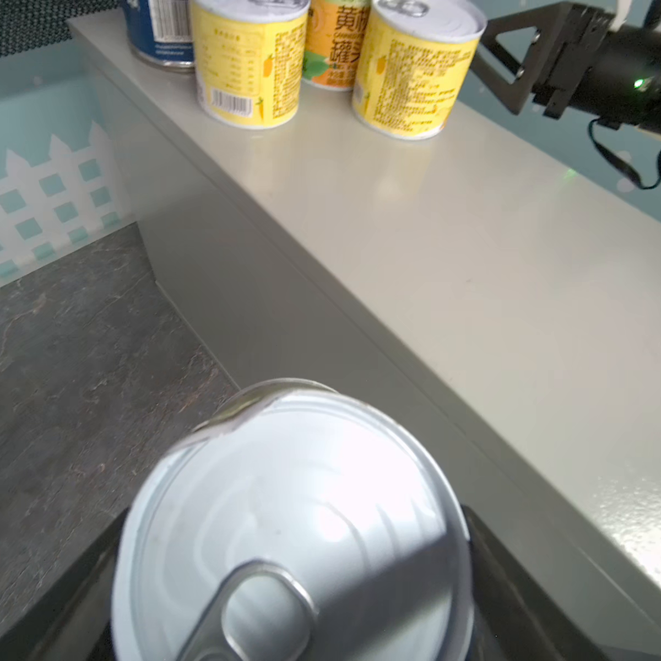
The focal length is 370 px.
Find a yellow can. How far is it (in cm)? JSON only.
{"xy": [423, 35], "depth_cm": 22.0}
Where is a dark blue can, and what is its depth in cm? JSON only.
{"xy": [155, 47], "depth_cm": 27.2}
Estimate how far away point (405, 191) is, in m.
0.237
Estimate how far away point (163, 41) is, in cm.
26.7
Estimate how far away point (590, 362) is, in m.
0.183
